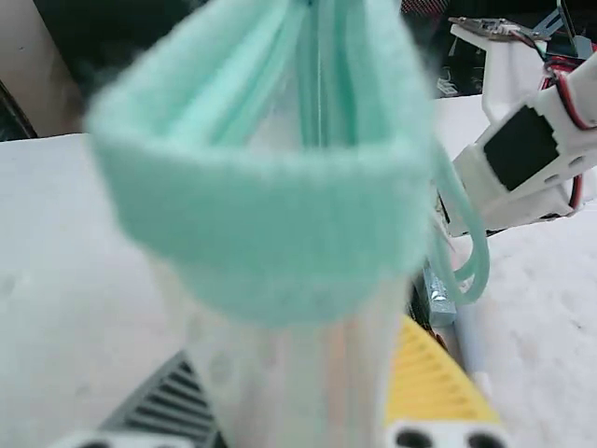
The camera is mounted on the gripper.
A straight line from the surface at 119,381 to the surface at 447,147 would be 13.6 inches long.
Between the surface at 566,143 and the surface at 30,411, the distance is 11.7 inches.
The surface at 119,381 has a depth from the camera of 9.5 inches.
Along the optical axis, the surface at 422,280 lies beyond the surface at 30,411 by 1.9 inches.
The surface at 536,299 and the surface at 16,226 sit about 15.4 inches from each other.
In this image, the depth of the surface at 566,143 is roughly 7.0 inches.
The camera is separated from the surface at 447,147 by 16.4 inches.
